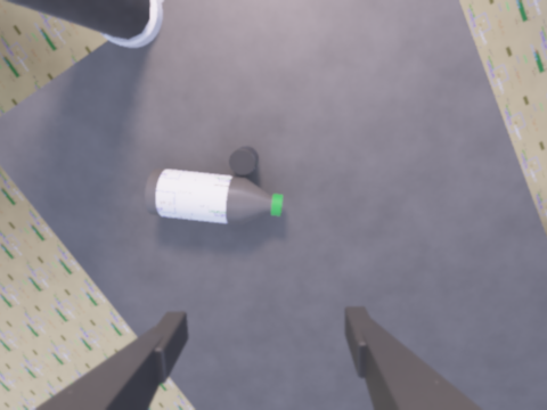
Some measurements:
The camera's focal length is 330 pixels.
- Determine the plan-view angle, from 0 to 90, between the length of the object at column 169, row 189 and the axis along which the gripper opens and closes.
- 7°
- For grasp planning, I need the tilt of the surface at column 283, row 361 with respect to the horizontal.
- 0°
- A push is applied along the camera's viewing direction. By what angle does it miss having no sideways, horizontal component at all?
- 18°
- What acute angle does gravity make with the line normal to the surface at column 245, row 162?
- 0°
